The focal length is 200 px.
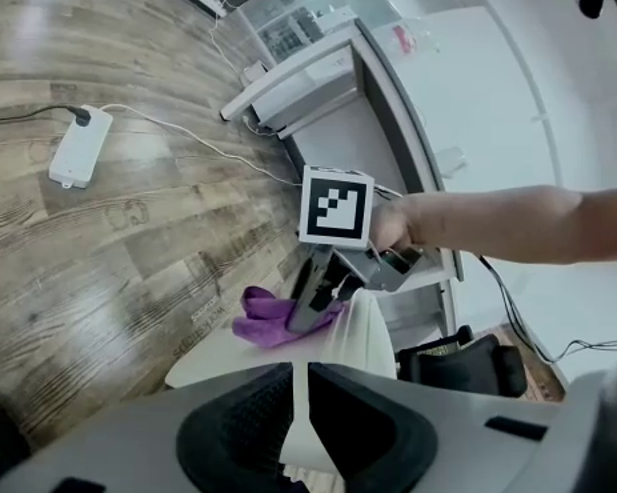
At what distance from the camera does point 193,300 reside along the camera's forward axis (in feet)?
1.466

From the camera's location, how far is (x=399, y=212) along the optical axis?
8.39 inches

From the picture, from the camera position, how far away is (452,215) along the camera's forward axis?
0.200 meters

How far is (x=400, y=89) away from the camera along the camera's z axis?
0.640 meters

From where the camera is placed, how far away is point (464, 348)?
3.190 ft

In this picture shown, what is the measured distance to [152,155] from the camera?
0.461m

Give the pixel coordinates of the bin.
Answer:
(307, 420)

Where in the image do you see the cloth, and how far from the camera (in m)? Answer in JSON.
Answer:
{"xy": [265, 319], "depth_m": 0.251}

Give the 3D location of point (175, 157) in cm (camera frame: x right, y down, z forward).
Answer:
(-40.7, -28.4, 53.6)

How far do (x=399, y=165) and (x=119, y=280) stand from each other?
1574 mm

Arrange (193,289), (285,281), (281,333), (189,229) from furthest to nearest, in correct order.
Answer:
(285,281) → (189,229) → (193,289) → (281,333)

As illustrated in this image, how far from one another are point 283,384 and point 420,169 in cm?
87.6

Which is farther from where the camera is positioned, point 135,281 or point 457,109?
point 457,109

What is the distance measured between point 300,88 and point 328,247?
52.49 inches

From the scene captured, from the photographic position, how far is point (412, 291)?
1643 millimetres

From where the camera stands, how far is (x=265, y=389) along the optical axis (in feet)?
0.224

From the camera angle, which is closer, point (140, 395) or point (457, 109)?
point (140, 395)

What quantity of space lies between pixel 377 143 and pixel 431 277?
103.0cm

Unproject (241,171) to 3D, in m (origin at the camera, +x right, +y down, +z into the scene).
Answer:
(-0.295, -0.342, 0.862)
